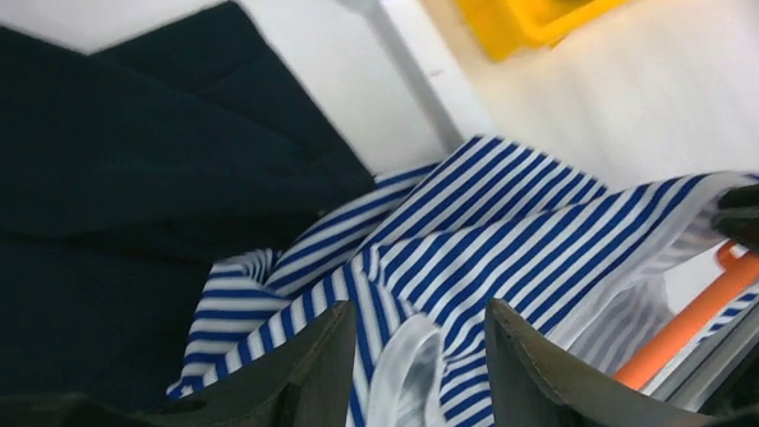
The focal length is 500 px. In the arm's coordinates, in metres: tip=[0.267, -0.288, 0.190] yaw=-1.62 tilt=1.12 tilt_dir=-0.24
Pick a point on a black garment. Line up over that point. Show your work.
Black garment: at (169, 152)
Where the gripper would land: (317, 332)
Error right in the picture ≈ -0.090 m
Error up in the picture ≈ 0.090 m
Picture right, in the arm's axes = (cos(yaw), sin(yaw)) = (cos(-1.62), sin(-1.62)) = (-0.049, -0.999)
Picture up, in the arm's axes = (-sin(yaw), cos(yaw)) = (0.999, -0.049)
Move = error right × picture right + error up × picture up = -0.090 × (-0.049, -0.999) + 0.090 × (0.999, -0.049) = (0.094, 0.085) m
Goal = tip + move = (0.267, -0.288) + (0.094, 0.085) = (0.361, -0.203) m
Distance to move = √(0.094² + 0.085²) = 0.127 m
Lined up before the move (within 0.02 m)? 0.127 ≥ 0.02, so no
